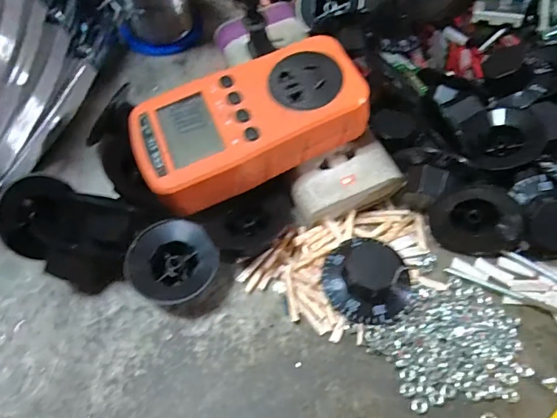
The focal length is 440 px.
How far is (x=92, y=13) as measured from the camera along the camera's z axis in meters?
0.330

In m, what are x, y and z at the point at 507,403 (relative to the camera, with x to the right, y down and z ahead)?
(0.115, 0.097, 0.218)

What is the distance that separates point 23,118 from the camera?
0.281 meters

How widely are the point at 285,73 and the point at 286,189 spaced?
0.217 feet

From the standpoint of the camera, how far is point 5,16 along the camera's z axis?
25.6 centimetres

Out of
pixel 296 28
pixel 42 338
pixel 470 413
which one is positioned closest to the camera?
pixel 470 413

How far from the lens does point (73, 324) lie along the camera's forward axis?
247 millimetres

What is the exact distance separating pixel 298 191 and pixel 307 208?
0.013m

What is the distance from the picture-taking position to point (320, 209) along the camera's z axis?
0.253 m

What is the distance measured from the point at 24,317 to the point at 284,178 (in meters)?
0.167

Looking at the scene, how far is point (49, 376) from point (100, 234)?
0.256 feet

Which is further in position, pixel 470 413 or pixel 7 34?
pixel 7 34

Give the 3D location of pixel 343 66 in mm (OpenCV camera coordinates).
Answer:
(36, -79, 247)

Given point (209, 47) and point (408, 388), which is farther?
point (209, 47)

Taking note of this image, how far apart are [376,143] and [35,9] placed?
0.748 feet

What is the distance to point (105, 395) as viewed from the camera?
0.749 ft

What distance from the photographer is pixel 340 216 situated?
27.0cm

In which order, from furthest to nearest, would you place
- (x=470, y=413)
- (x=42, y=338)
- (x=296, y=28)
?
(x=296, y=28), (x=42, y=338), (x=470, y=413)

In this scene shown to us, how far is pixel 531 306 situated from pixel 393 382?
3.56 inches

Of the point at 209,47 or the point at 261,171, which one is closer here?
the point at 261,171

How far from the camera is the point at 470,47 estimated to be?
0.336 meters

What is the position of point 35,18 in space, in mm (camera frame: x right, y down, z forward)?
(-152, -119, 281)

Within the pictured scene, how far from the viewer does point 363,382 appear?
8.98 inches
